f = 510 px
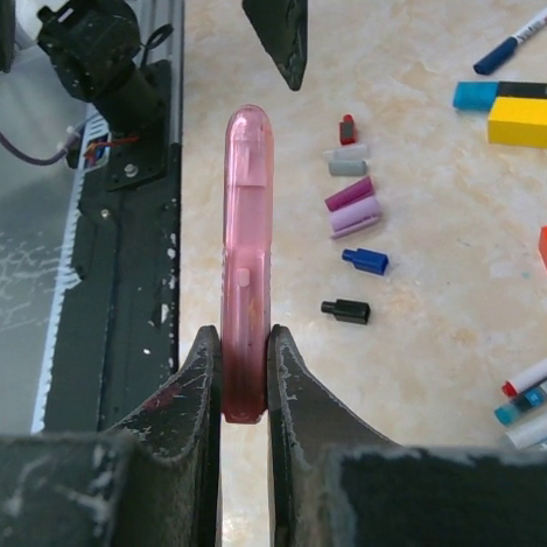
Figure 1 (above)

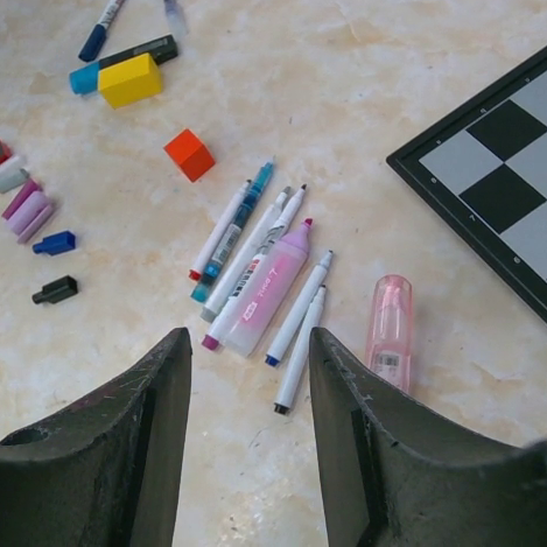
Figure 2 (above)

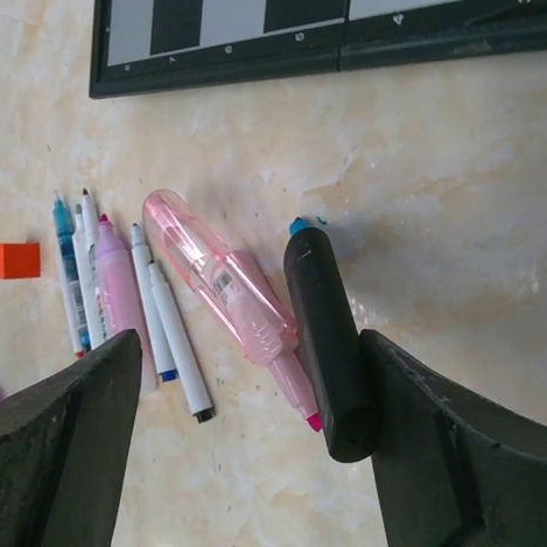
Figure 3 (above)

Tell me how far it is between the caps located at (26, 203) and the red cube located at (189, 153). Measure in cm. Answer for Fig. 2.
roughly 14.8 cm
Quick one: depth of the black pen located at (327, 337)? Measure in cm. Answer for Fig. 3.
roughly 14.1 cm
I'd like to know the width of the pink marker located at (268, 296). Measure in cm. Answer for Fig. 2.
roughly 2.5 cm
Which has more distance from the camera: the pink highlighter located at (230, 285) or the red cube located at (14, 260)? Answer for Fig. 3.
the red cube
